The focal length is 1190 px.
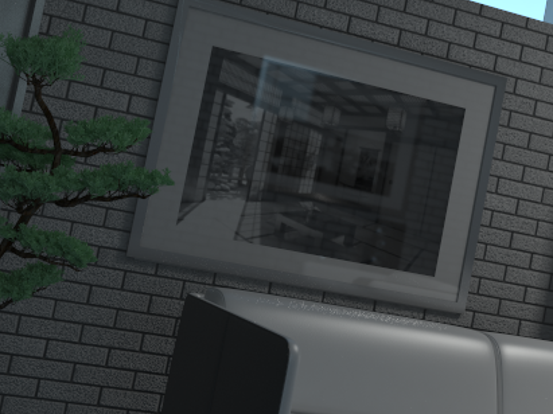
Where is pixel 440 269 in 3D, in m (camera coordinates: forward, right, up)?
(4.99, 0.68, -0.25)

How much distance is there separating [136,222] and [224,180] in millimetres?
379

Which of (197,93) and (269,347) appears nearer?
(269,347)

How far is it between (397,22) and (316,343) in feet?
5.04

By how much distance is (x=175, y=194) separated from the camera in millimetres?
4504

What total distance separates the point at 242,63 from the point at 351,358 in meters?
1.26

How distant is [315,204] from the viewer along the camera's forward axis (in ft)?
15.5

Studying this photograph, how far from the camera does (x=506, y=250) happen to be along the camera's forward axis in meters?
5.13

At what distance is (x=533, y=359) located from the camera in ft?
14.2

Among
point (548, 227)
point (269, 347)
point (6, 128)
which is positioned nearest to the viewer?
point (6, 128)

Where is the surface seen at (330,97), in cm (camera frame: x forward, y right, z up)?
(473, 21, 44)

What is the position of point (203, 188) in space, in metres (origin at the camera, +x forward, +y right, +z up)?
(4.55, -0.28, 0.07)

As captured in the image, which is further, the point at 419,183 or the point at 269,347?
the point at 419,183

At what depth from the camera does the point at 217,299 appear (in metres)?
3.90

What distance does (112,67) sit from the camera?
4.38m

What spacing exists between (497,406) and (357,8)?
5.37ft

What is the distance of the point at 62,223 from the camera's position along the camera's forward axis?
436cm

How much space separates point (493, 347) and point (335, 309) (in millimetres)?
638

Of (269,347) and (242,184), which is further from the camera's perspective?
(242,184)

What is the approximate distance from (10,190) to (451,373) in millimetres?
1812

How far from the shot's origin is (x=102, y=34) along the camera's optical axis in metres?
4.36

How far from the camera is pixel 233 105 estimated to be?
456 centimetres

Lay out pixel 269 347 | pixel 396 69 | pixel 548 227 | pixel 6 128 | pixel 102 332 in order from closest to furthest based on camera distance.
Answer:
1. pixel 6 128
2. pixel 269 347
3. pixel 102 332
4. pixel 396 69
5. pixel 548 227
